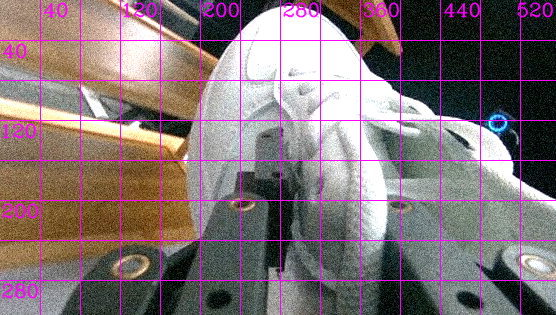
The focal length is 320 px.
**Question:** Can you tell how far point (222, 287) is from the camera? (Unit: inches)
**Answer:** Estimated at 2.1 in.

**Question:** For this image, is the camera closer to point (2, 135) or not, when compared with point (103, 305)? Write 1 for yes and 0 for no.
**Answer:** 0

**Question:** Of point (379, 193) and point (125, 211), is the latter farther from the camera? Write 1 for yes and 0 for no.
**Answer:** 1

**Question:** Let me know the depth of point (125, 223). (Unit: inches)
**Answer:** Depth: 15.3 in.

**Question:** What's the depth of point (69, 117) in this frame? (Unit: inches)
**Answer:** The depth is 18.6 in.

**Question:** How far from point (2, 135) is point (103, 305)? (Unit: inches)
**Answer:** They're about 16.7 in apart.

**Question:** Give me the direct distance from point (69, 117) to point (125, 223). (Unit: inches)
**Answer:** I'd say 8.0 in.

